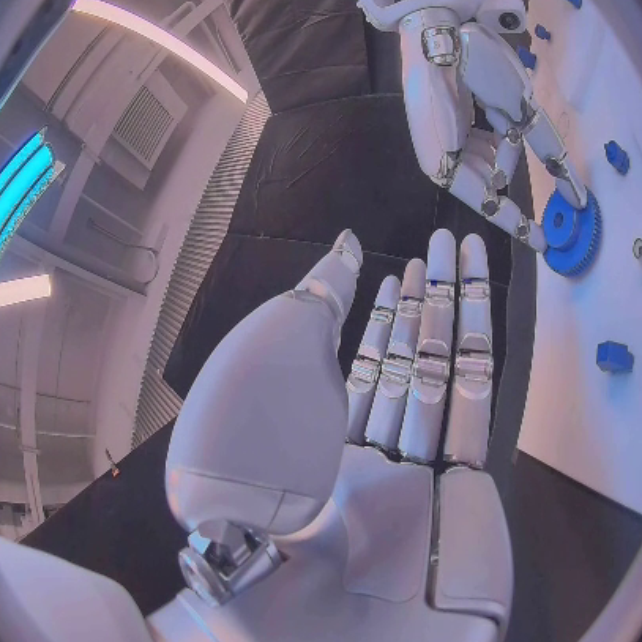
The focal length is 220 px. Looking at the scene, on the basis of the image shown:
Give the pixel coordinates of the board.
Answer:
[633, 414]

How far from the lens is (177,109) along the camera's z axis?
4.348 ft

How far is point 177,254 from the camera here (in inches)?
54.38

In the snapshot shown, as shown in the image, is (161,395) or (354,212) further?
(161,395)

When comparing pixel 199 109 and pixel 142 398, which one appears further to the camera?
pixel 199 109

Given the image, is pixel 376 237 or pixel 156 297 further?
pixel 156 297

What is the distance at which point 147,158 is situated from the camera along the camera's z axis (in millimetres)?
1273

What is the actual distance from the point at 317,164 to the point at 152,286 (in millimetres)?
1401

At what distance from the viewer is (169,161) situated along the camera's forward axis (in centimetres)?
139.4

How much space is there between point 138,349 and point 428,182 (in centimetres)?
200.5

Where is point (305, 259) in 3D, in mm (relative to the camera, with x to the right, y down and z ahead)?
(-65, -204, 867)

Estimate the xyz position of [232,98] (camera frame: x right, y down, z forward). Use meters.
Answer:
(-0.858, -1.731, 1.538)

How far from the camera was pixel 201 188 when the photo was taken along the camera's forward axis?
1.45m

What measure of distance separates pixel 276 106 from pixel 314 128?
44.0 centimetres

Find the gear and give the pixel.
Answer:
(573, 232)

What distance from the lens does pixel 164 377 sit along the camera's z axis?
1004 mm

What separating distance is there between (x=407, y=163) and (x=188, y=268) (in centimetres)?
135.9

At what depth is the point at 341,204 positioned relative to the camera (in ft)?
2.78

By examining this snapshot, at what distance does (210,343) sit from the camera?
0.94 meters
